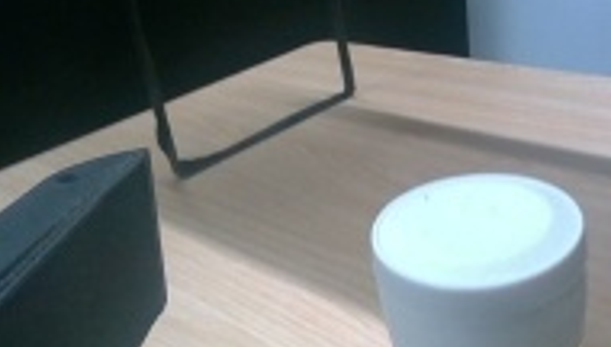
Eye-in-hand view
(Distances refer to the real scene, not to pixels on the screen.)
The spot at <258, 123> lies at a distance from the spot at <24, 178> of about 0.245 m.
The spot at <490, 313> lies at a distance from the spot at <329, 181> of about 0.448 m.
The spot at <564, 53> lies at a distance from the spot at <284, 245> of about 1.643 m.
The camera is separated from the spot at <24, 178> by 0.782 m.
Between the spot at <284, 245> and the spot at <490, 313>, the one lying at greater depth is the spot at <284, 245>.
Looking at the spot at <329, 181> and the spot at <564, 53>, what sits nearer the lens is the spot at <329, 181>.
